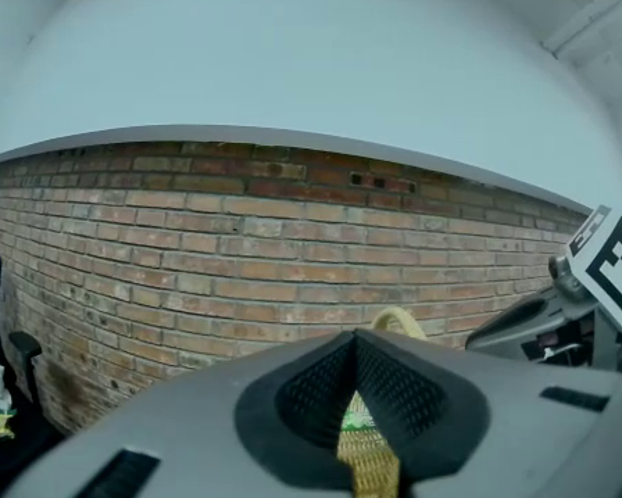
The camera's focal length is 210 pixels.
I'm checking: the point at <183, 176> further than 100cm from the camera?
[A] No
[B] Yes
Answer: [A]
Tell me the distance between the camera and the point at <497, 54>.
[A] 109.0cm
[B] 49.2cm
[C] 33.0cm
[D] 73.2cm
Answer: [B]
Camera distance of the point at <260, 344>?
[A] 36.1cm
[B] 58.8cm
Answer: [B]
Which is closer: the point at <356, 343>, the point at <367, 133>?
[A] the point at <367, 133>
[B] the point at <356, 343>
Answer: [B]
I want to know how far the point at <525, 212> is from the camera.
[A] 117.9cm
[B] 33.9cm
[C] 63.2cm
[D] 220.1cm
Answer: [C]
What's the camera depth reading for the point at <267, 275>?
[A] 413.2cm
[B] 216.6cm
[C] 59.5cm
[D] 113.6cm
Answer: [C]
